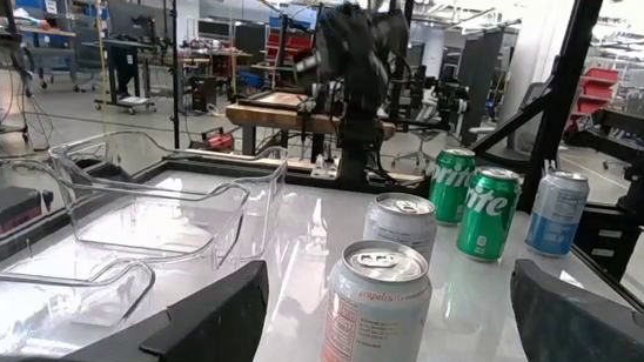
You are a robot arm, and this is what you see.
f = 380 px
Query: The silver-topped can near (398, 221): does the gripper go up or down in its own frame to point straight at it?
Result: down
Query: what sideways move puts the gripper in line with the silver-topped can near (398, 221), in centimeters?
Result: right 2.5cm
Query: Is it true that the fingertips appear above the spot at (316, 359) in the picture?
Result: yes
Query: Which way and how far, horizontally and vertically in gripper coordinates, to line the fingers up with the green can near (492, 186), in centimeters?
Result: right 17.1cm, then down 8.2cm
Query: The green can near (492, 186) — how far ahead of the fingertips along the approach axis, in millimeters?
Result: about 393mm
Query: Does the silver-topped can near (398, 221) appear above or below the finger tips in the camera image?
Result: above
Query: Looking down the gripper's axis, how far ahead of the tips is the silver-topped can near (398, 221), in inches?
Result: about 8.0in
